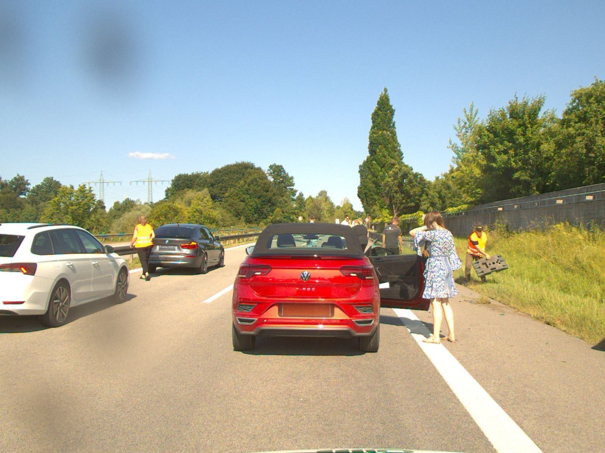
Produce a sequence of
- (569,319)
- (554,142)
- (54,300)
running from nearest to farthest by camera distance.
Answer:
(54,300) < (569,319) < (554,142)

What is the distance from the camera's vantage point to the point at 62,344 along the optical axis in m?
7.91

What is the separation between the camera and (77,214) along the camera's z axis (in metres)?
72.4

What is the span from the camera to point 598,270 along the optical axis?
48.7 ft

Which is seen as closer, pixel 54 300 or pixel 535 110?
pixel 54 300

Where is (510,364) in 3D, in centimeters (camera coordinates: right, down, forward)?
(234, 148, 677)

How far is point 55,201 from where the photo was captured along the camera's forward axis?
235 feet

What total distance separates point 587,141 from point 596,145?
0.40m

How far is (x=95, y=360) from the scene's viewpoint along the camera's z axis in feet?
22.8

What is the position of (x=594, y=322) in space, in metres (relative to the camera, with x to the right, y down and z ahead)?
(4.26, 1.34, 8.73)

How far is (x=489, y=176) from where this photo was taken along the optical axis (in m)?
31.5

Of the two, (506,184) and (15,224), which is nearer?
(15,224)

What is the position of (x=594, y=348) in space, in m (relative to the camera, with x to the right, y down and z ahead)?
(3.72, 1.49, 7.62)

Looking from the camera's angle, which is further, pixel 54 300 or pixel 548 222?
pixel 548 222

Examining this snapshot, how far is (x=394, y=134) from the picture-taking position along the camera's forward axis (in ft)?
210

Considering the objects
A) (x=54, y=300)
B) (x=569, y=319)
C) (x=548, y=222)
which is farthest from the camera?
(x=548, y=222)

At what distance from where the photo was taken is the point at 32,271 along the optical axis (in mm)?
8413

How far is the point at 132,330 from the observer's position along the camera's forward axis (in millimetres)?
8904

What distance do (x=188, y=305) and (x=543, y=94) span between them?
23686 millimetres

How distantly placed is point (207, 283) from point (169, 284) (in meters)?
0.94

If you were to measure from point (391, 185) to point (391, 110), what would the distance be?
570 inches

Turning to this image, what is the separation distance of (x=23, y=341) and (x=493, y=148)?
25558 millimetres

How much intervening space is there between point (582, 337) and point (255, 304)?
4.79m
